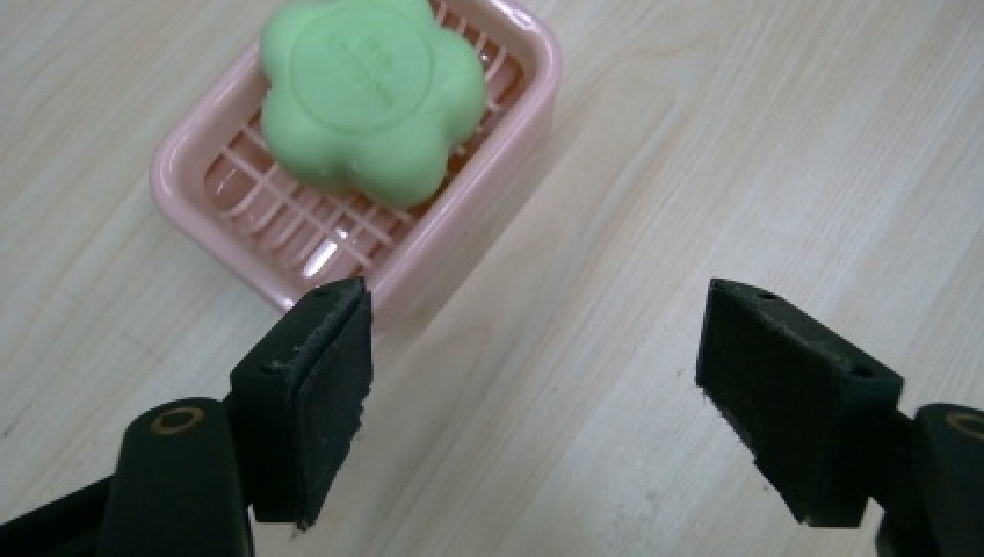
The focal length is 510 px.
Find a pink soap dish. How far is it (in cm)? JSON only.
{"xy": [298, 237], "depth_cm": 16.6}
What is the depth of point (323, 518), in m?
0.169
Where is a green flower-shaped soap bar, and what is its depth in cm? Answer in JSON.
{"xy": [374, 105], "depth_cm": 13.4}
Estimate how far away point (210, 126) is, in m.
0.157
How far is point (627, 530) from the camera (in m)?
0.173
